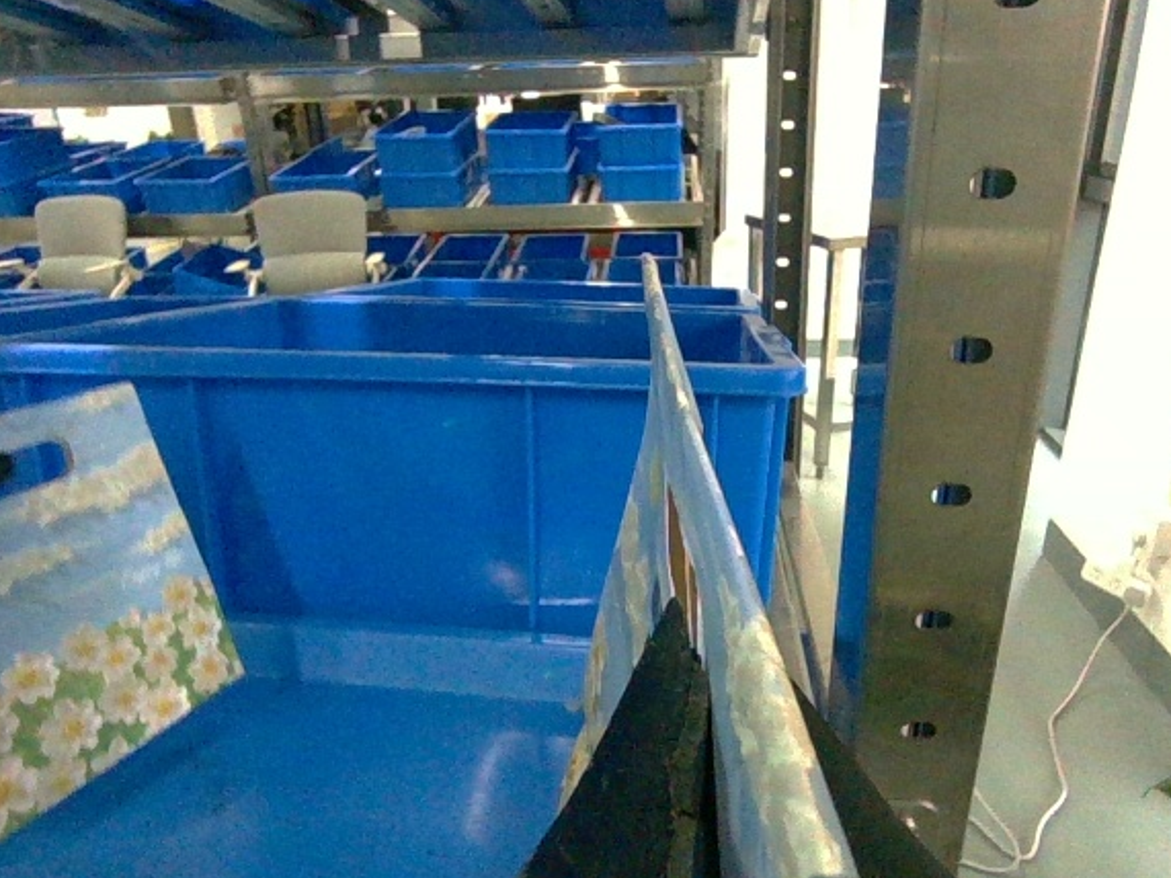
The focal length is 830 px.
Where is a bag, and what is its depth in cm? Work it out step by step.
Location: (78, 624)
Edge pixels: (99, 386), (99, 772)
Size in pixels = 772 − 386 = 386 px
Actual size ≈ 17.1 cm
Depth = focal length × actual size / size in pixels = 830 × 17.1 / 386 = 36.8 cm
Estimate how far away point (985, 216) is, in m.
0.24
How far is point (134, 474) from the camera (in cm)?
39.2
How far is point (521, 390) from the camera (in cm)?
43.4
